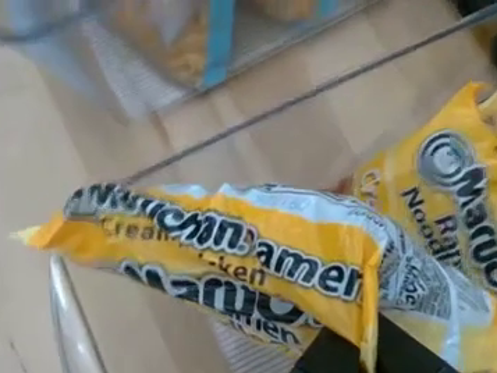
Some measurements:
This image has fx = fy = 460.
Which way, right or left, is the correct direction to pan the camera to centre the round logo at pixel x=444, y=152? Right
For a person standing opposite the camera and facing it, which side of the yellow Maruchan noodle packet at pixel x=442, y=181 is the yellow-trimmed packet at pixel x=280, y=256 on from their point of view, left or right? Right
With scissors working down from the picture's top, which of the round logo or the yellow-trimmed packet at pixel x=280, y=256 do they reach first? The round logo
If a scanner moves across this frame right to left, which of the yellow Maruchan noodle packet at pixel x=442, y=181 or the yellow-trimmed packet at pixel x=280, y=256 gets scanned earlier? The yellow Maruchan noodle packet
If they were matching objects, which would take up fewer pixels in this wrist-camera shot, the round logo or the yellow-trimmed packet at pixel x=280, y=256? The round logo
